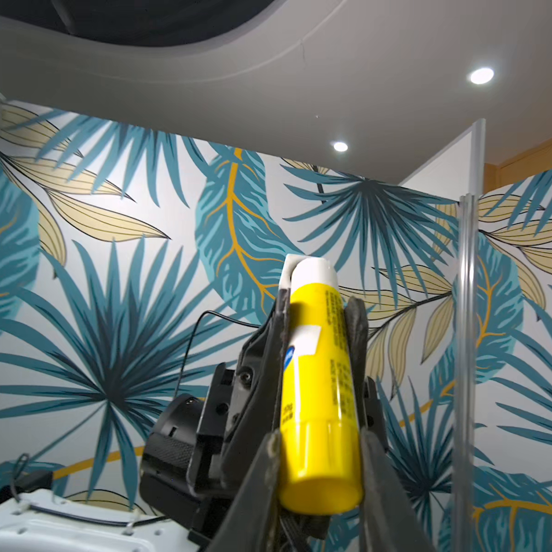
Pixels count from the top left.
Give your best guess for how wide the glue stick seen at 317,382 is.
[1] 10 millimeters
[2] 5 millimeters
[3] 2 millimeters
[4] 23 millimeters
[4]
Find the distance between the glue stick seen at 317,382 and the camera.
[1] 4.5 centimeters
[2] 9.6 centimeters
[2]
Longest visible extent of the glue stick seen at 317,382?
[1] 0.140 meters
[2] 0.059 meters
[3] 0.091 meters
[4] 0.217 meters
[3]
